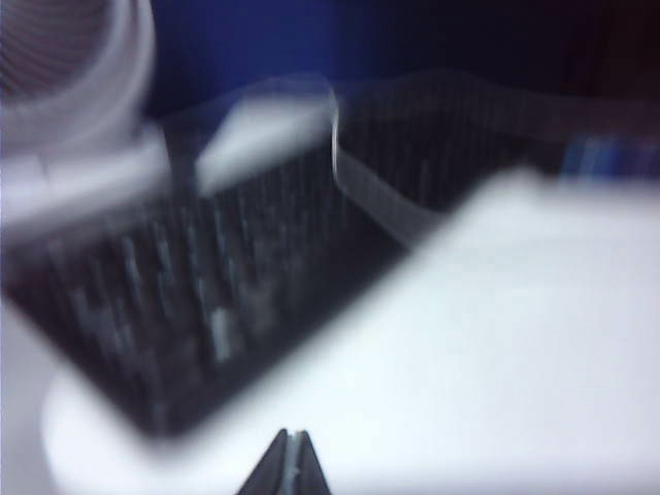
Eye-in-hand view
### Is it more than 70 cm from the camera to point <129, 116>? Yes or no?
no

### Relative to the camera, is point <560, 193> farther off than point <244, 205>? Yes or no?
yes

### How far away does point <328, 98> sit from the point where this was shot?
60.1 cm

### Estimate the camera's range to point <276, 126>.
57.4 cm

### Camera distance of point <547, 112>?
54.5 cm

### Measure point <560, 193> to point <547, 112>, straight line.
16.4 cm

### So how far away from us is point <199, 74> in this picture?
57.7 cm

